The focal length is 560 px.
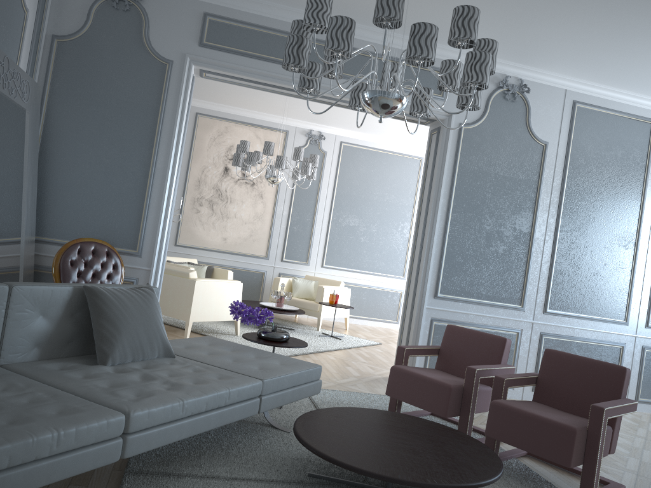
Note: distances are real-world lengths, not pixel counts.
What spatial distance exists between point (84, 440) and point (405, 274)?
22.8ft

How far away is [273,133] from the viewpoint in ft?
26.0

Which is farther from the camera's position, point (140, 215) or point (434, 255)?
point (434, 255)

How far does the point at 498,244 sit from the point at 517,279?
341mm

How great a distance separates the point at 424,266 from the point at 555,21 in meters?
2.00

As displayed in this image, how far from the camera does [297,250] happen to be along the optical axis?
7.99 m

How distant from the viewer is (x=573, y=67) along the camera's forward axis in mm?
4518

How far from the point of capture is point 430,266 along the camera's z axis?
4535 millimetres

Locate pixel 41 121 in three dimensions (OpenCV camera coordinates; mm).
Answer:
(-1965, -782, 3893)

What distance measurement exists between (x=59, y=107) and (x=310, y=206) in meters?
4.45

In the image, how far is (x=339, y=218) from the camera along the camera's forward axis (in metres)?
8.14

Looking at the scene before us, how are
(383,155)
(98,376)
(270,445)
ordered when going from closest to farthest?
(98,376) < (270,445) < (383,155)

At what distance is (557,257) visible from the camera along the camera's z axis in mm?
4799

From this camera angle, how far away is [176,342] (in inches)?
121

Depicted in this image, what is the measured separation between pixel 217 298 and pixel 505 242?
267cm

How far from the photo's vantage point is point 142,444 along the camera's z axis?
6.21 ft

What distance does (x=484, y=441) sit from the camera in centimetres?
301

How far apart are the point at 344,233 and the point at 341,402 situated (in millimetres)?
4573

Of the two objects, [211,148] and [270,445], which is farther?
[211,148]

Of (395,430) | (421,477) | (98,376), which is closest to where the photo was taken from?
(421,477)

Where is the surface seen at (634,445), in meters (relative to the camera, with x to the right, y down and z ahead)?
(2.10, 1.43, 3.83)

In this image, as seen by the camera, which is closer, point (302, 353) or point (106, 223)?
point (106, 223)

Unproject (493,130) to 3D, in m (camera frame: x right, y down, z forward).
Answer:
(1.39, -0.86, 4.66)
